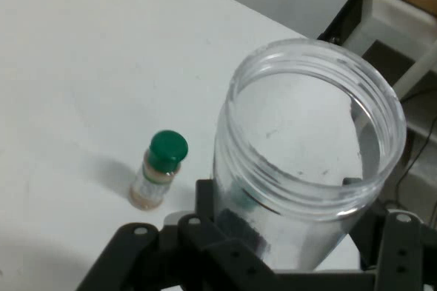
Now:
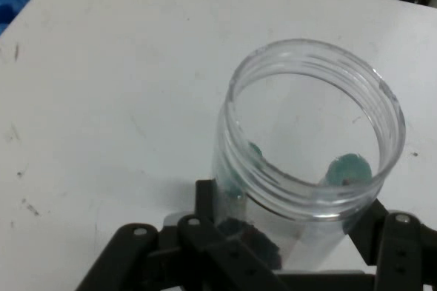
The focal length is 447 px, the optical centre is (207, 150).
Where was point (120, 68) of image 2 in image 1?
[69, 45]
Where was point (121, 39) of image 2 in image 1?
[73, 18]
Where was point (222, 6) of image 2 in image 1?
[170, 10]
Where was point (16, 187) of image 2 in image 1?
out of view
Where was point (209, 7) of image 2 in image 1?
[158, 9]
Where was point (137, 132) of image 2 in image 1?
[77, 108]
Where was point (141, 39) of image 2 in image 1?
[92, 23]
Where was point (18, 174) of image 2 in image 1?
out of view
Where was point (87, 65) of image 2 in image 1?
[37, 35]
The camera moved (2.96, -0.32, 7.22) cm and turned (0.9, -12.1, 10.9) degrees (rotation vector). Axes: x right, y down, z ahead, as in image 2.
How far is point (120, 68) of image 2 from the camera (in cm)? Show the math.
Same point in image 1: (69, 45)
Lens distortion: small
With the camera's turn undone = (69, 45) rotated by (-0.9, 12.1, -10.9) degrees = (152, 75)
Disparity in x = 152 - 120 = 32 px
Pixels from centre = 152 - 207 = -55 px
Depth = (focal length · move right - pixels from centre · move ahead) / disparity = (447 · 2.96 - (-55) · 7.22) / 32 = (1323.12 - (-397.1)) / 32 = 1720.22 / 32 = 53.8 cm
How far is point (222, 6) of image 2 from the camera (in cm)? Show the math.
Same point in image 1: (170, 10)
Lens distortion: small
With the camera's turn undone = (170, 10) rotated by (-0.9, 12.1, -10.9) degrees = (239, 18)
Disparity in x = 239 - 222 = 17 px
Pixels from centre = 239 - 207 = 32 px
Depth = (focal length · move right - pixels from centre · move ahead) / disparity = (447 · 2.96 - 32 · 7.22) / 17 = (1323.12 - 231.04) / 17 = 1092.08 / 17 = 64.2 cm
